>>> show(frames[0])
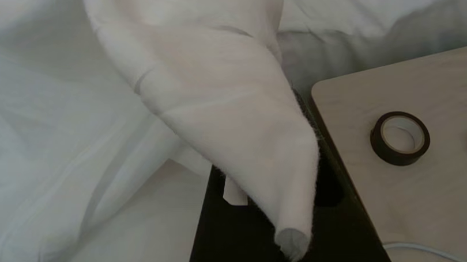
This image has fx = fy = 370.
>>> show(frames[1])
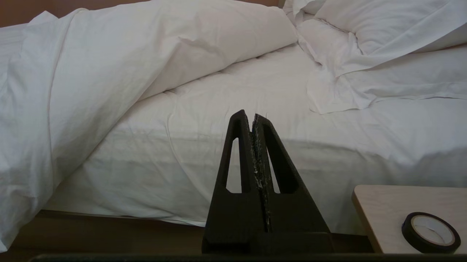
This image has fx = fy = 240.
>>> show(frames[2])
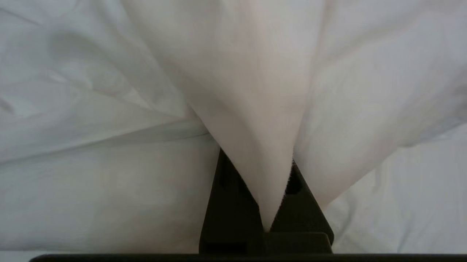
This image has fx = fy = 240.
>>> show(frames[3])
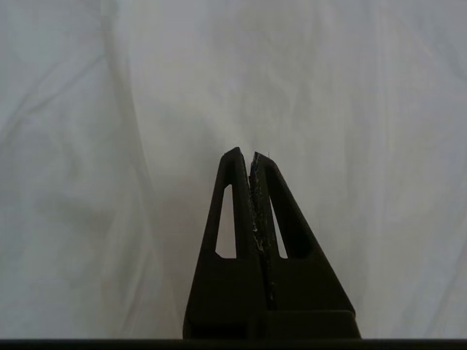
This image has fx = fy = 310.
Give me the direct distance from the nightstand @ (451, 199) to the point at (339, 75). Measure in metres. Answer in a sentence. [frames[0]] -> distance from the nightstand @ (451, 199) to the point at (339, 75) is roughly 0.202 meters
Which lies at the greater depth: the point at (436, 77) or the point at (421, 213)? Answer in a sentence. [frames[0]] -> Comparing the point at (436, 77) with the point at (421, 213), the object at greater depth is the point at (436, 77).
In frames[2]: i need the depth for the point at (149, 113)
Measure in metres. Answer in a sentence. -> The camera sees the point at (149, 113) at a depth of 0.133 meters.
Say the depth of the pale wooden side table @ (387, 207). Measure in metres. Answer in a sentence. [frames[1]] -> The photo places the pale wooden side table @ (387, 207) at a depth of 0.356 meters.
